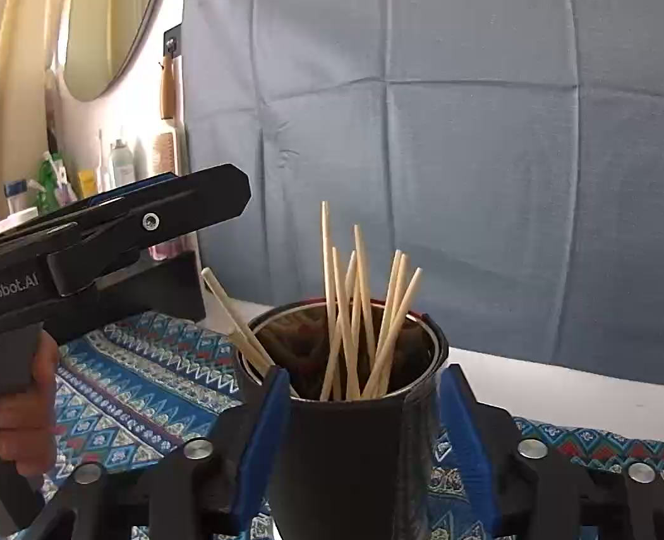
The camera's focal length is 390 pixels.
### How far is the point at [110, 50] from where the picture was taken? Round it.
Around 67 centimeters

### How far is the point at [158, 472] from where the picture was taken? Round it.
Around 7 centimeters

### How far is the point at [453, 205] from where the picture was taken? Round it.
Around 40 centimeters

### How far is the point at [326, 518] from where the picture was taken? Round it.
Around 18 centimeters

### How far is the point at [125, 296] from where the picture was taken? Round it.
Around 58 centimeters

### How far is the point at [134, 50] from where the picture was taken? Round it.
Around 64 centimeters

